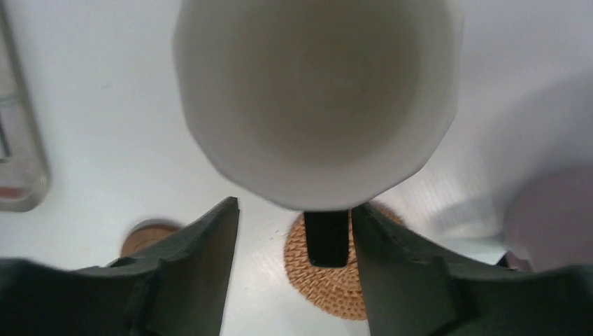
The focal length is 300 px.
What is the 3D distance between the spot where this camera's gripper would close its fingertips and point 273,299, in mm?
135

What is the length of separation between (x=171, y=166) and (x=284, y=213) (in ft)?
0.31

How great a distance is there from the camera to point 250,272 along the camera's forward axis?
24.5 centimetres

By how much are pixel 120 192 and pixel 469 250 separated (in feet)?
0.88

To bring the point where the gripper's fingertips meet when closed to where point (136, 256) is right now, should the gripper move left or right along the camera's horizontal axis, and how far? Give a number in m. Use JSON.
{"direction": "left", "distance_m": 0.041}

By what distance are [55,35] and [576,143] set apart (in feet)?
1.15

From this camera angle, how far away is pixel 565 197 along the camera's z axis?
0.514ft

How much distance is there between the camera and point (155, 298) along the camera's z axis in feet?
0.20

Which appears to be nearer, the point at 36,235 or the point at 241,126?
the point at 241,126

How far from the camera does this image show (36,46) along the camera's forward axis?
22.3 cm

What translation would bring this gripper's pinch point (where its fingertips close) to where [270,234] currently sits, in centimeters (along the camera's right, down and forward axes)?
(-2.0, 3.3, 8.1)

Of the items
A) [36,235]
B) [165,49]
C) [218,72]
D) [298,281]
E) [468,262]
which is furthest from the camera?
[36,235]

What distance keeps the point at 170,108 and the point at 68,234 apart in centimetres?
16.5

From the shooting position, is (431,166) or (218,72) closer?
(218,72)

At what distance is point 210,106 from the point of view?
0.10 meters

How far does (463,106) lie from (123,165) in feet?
0.81

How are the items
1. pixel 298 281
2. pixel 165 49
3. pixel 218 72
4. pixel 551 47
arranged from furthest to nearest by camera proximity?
pixel 298 281
pixel 165 49
pixel 551 47
pixel 218 72

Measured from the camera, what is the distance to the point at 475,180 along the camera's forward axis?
0.625 ft

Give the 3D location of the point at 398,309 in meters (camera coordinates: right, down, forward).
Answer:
(0.028, 0.040, 0.084)

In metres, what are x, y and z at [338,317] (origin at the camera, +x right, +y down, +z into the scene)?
(0.031, 0.120, 0.241)

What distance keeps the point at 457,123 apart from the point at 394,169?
0.12 m

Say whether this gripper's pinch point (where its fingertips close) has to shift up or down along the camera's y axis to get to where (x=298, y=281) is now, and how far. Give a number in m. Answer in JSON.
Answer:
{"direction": "down", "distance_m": 0.071}

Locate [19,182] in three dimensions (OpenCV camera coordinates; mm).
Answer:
(-244, 12, 261)

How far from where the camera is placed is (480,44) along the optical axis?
0.17 metres

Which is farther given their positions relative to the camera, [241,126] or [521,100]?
[521,100]

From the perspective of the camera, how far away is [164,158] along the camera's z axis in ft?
0.75

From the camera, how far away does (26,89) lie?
9.23 inches
